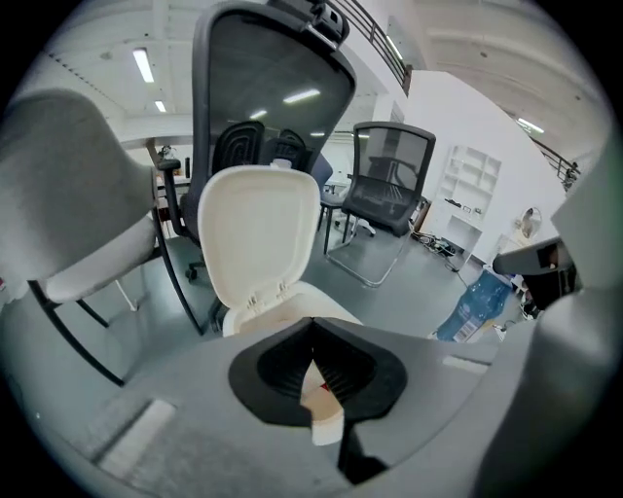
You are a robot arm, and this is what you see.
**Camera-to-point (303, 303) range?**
roughly 331mm

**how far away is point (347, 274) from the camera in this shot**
roughly 1052mm

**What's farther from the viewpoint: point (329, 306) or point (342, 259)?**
point (342, 259)

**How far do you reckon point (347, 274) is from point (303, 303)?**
roughly 779mm

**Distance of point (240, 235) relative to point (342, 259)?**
roughly 1102mm

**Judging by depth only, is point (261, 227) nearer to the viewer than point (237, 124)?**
yes

